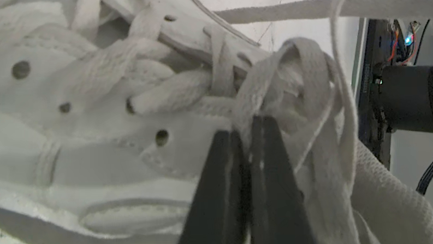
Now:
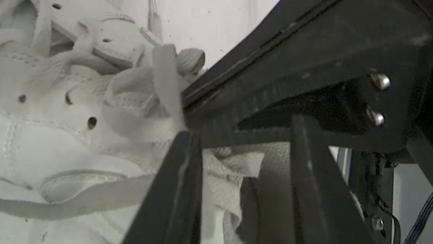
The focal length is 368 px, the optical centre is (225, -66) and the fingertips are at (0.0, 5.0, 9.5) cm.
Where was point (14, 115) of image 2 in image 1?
[53, 131]
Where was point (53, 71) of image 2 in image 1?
[115, 69]
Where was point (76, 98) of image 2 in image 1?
[143, 106]
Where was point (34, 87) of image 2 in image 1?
[85, 92]
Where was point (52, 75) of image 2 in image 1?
[112, 76]
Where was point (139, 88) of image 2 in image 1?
[225, 90]
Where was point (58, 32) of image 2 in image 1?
[107, 5]
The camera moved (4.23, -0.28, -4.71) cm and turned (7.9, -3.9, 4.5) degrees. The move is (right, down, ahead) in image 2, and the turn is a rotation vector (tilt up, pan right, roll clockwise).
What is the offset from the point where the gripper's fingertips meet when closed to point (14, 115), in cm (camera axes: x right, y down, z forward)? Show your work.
In image 1: (53, 131)
Lens distortion: small
Without the rotation = (53, 131) rotated by (-7.9, 3.9, -4.5) degrees = (87, 208)
Disparity in y = 208 - 115 = 93 px
Pixels from centre = 208 - (-66) = 274 px
Depth = (focal length * move down - pixels from centre * move ahead) / disparity = (368 * (-0.28) - 274 * (-4.71)) / 93 = (-103.04 - (-1290.54)) / 93 = 1187.5 / 93 = 12.8 cm
Right of the camera ≈ -7.4 cm
Down from the camera ≈ 5.9 cm
From the fingertips = (right, down, depth) - fingertips = (-7.4, 5.9, 12.8) - (0.0, 5.0, 9.5) = (-7.4, 0.9, 3.3) cm
Would closing now pinch that exact spot? no
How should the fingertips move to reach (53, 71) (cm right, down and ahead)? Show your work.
In image 1: (115, 69)
Lens distortion: small
Without the rotation = (115, 69) rotated by (-7.9, 3.9, -4.5) degrees = (149, 135)
Disparity in x = 149 - 53 = 96 px
Pixels from centre = 149 - 225 = -76 px
Depth = (focal length * move right - pixels from centre * move ahead) / disparity = (368 * 4.23 - (-76) * (-4.71)) / 96 = (1556.64 - 357.96) / 96 = 1198.68 / 96 = 12.5 cm
Right of the camera ≈ -5.9 cm
Down from the camera ≈ 4.4 cm
From the fingertips = (right, down, depth) - fingertips = (-5.9, 4.4, 12.5) - (0.0, 5.0, 9.5) = (-5.9, -0.6, 3.0) cm
Would closing now pinch that exact spot? no
